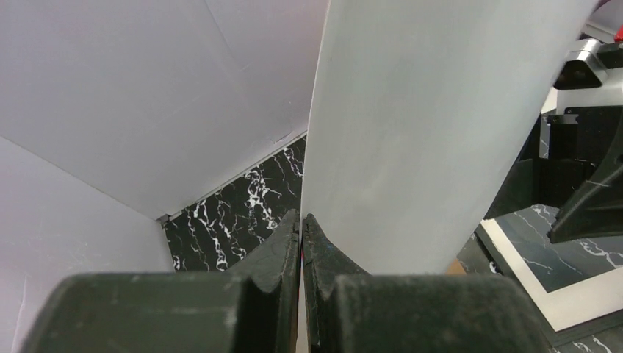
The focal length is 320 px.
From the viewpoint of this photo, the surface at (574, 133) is 0.301 m away.
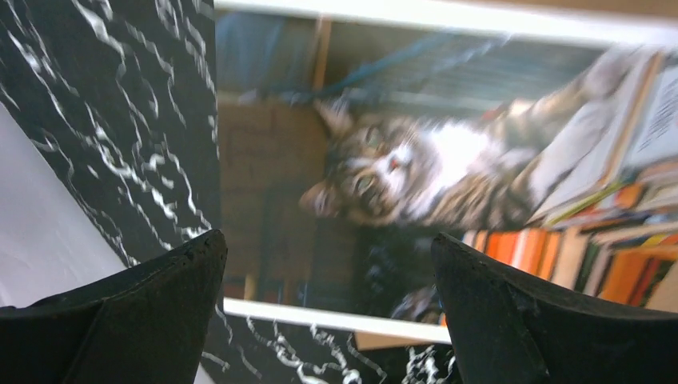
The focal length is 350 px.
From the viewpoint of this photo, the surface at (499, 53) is 0.242 m away.
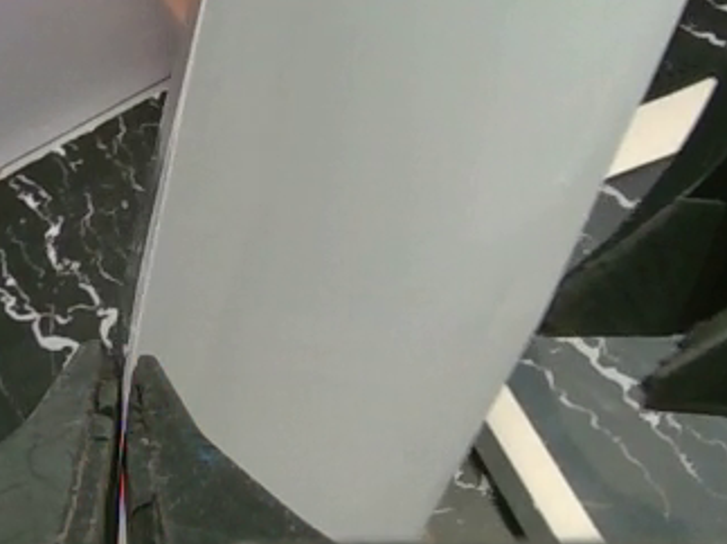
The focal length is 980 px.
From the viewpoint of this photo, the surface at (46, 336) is 0.717 m away.
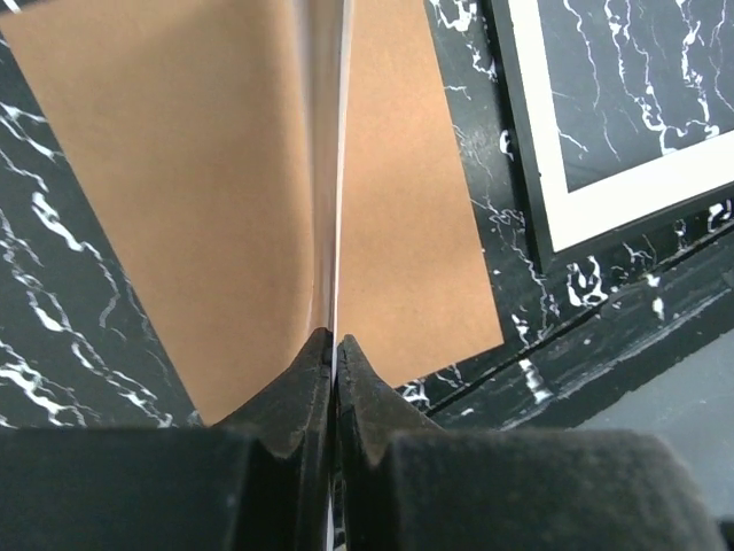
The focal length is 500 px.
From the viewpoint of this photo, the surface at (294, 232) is 0.426 m away.
